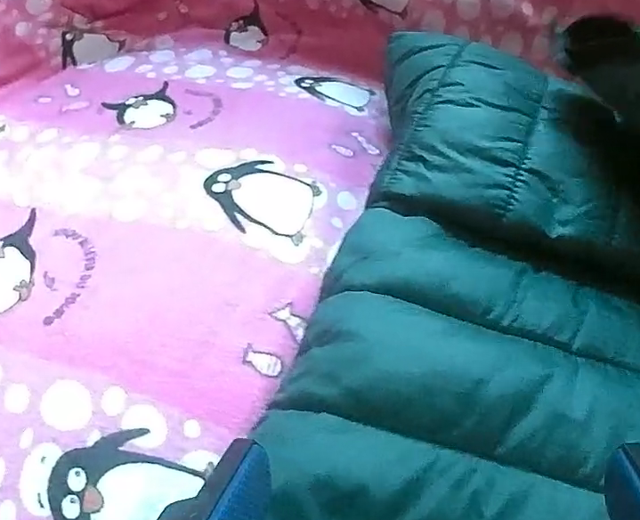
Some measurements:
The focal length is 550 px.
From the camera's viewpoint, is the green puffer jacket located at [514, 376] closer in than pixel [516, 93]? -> yes
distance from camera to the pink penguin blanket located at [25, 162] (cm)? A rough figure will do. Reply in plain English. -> The distance from the camera to the pink penguin blanket located at [25, 162] is 22 cm.
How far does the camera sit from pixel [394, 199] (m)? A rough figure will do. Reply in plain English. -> The camera is separated from pixel [394, 199] by 0.19 m.
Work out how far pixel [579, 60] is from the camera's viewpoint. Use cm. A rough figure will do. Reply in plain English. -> The estimated depth of pixel [579, 60] from the camera is 18 cm.
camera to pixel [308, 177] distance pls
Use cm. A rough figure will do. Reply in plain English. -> Along the camera's viewing axis, pixel [308, 177] is 23 cm out.
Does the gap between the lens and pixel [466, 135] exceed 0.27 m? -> no
